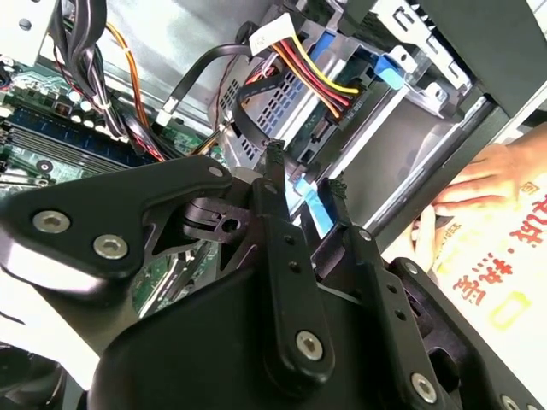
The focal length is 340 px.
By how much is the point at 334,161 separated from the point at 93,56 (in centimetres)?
15.0

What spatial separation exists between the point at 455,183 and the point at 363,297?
0.394m

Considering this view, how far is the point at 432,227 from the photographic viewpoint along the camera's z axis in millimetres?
430

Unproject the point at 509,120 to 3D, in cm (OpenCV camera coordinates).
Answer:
(14.1, -4.9, 19.9)

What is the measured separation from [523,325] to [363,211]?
1.481 feet

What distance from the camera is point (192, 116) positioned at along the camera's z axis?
1.017 feet

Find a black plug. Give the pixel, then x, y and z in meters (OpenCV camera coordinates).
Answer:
(342, 110), at (0.036, -0.048, 0.175)

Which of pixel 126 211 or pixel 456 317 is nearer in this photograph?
pixel 126 211

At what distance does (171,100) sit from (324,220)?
154 mm

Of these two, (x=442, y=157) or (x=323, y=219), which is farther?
(x=442, y=157)

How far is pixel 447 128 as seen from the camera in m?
0.204

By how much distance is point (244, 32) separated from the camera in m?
0.259

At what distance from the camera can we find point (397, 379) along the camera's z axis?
66 millimetres

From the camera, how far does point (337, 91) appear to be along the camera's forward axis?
0.565 feet

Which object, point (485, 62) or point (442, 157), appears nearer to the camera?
point (485, 62)

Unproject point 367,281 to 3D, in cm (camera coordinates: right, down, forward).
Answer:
(2.7, 2.2, 9.6)

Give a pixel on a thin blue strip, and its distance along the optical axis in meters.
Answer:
[312, 206], 0.153 meters

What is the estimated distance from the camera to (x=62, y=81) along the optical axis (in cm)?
25.1

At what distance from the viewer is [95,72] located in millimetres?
194
